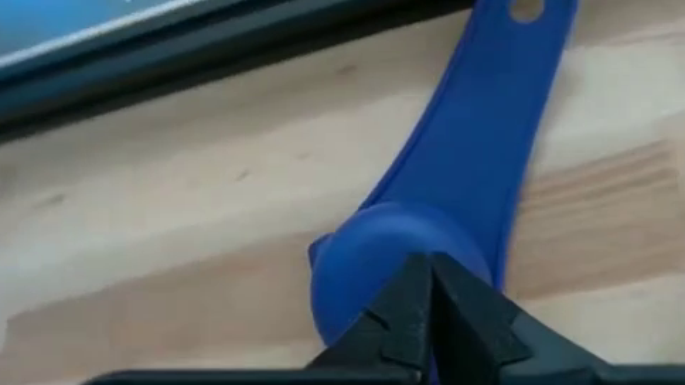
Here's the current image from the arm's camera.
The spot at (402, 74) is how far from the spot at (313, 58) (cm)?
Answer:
Roughly 3.4 centimeters.
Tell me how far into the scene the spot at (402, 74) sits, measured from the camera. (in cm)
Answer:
About 15.3 centimeters.
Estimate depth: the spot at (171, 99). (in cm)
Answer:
It's about 18.1 centimeters away.
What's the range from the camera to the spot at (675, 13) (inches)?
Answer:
5.1 inches.
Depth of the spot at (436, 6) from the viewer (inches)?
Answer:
Maybe 6.0 inches.
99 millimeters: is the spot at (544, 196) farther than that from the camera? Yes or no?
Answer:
Yes.
